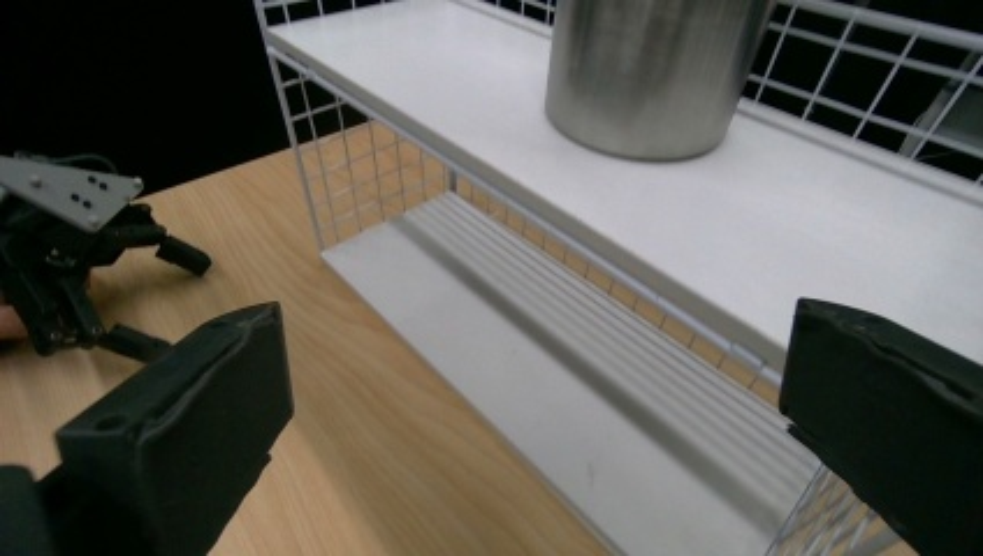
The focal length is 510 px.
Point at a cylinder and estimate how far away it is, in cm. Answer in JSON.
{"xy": [650, 56], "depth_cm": 18.9}
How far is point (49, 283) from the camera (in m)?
0.33
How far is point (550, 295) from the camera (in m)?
0.42
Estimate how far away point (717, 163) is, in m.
0.22
